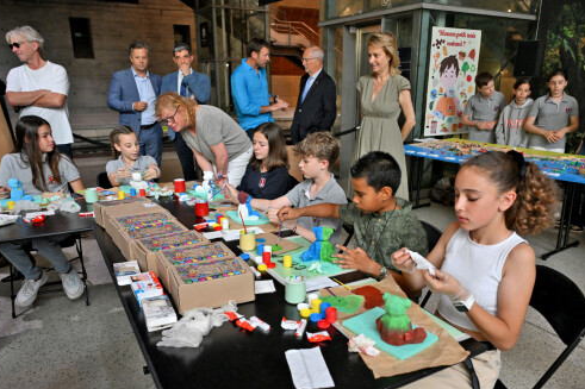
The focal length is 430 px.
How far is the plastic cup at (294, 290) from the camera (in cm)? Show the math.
Edges: (295, 275), (295, 304)
Real span ~ 10.3 cm
Apparent span = 304 - 275 = 29 px
Distance from the camera = focal length * real span / apparent span = 430 * 10.3 / 29 = 152.7 cm
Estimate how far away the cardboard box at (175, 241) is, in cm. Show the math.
Edges: (139, 264), (196, 231)
Real span ~ 28.6 cm
Apparent span = sqrt((196 - 139)**2 + (264 - 231)**2) = 66 px
Distance from the camera = focal length * real span / apparent span = 430 * 28.6 / 66 = 186.3 cm
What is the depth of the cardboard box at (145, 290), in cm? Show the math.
Edges: (132, 291), (159, 280)
Real span ~ 10.4 cm
Apparent span = sqrt((159 - 132)**2 + (291 - 280)**2) = 29 px
Distance from the camera = focal length * real span / apparent span = 430 * 10.4 / 29 = 154.2 cm
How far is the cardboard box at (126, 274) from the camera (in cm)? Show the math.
Edges: (114, 272), (141, 272)
Real span ~ 10.9 cm
Apparent span = 141 - 114 = 27 px
Distance from the camera = focal length * real span / apparent span = 430 * 10.9 / 27 = 173.6 cm
